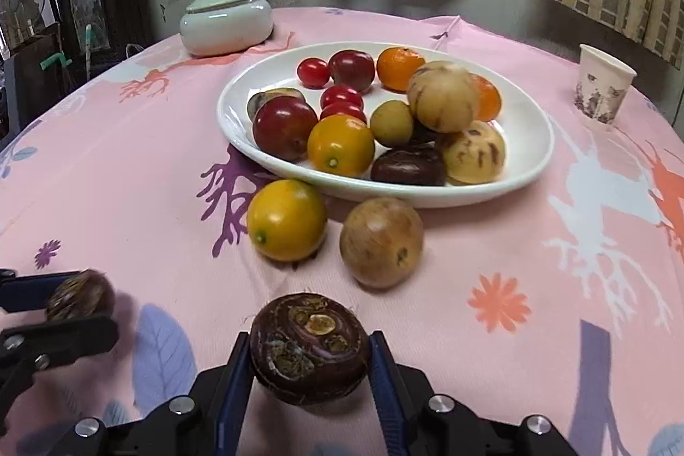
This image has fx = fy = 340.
Q1. 10 cm wide hole, the dark purple fruit at (310, 347) pass or not
Write 1 for yes and 0 for no.
A1. 1

Q2. Which is nearer in depth, the white jar at (228, 19) or the brown fruit at (382, 233)?
A2. the brown fruit

Q3. What's the depth to the dark purple fruit at (310, 347)?
A3. 10.3 cm

Q4. So how far away from us is the white plate at (528, 132) in this picture?
A4. 20.8 cm

Q5. What would you say the width of the brown fruit at (382, 233) is?
A5. 3.7 cm

Q6. Tell me how far it is between the white plate at (528, 132) and the white jar at (228, 19).
A6. 38.3 cm

